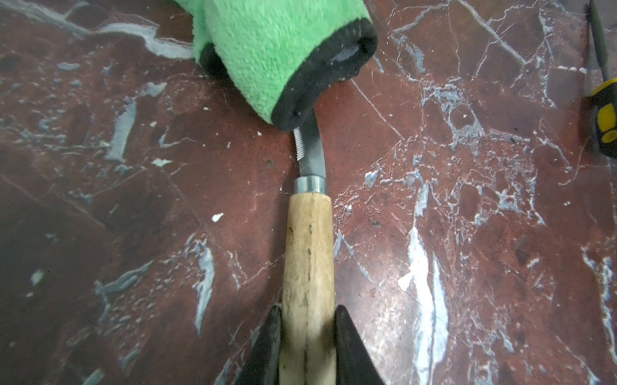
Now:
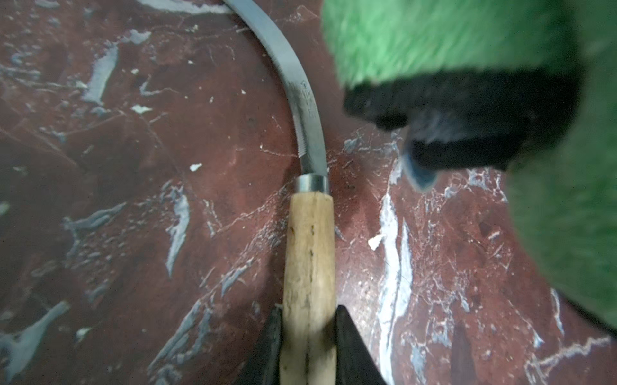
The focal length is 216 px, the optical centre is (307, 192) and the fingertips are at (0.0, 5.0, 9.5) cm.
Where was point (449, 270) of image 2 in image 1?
[487, 307]
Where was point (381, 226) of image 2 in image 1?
[410, 263]
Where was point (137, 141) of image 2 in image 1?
[159, 195]
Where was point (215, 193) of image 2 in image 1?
[238, 243]
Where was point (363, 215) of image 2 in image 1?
[390, 253]
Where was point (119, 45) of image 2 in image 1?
[137, 99]
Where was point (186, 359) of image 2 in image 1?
out of view
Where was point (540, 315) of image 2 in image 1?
[593, 350]
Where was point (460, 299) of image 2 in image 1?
[502, 338]
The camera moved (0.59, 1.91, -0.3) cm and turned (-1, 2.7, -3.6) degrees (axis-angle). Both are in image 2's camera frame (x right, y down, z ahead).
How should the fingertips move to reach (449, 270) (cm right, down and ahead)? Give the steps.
Match in image 1: (487, 307)
Lens distortion: small
Without the rotation = (487, 307) rotated by (1, -2.7, 3.6) degrees = (462, 308)
Shift in y = 308 − 270 = 38 px
Pixels from centre = 308 − 192 = 116 px
Depth = (focal length × move down − pixels from centre × move ahead) ÷ shift = (216 × 1.91 − 116 × (-0.3)) ÷ 38 = (412.56 − (-34.8)) ÷ 38 = 447.36 ÷ 38 = 11.8 cm
Right of the camera ≈ 7.7 cm
Down from the camera ≈ 4.0 cm
Offset = (right, down, depth) − fingertips = (7.7, 4.0, 11.8) − (0.0, 5.0, 9.5) = (7.7, -1.0, 2.3) cm
Would closing now pinch that exact spot? no
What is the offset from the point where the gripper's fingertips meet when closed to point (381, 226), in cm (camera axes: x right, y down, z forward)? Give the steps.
Match in image 1: (410, 263)
Lens distortion: small
Without the rotation = (410, 263) rotated by (1, -2.7, 3.6) degrees = (393, 263)
Shift in y = 263 − 226 = 37 px
Pixels from centre = 263 − 192 = 71 px
Depth = (focal length × move down − pixels from centre × move ahead) ÷ shift = (216 × 1.91 − 71 × (-0.3)) ÷ 37 = (412.56 − (-21.3)) ÷ 37 = 433.86 ÷ 37 = 11.7 cm
Right of the camera = (x − centre x) × depth ÷ focal length = (381 − 307) × 11.7 ÷ 216 = 4.0 cm
Down from the camera = (y − centre y) × depth ÷ focal length = (226 − 192) × 11.7 ÷ 216 = 1.8 cm
Offset = (right, down, depth) − fingertips = (4.0, 1.8, 11.7) − (0.0, 5.0, 9.5) = (4.0, -3.2, 2.2) cm
Would closing now pinch that exact spot? no
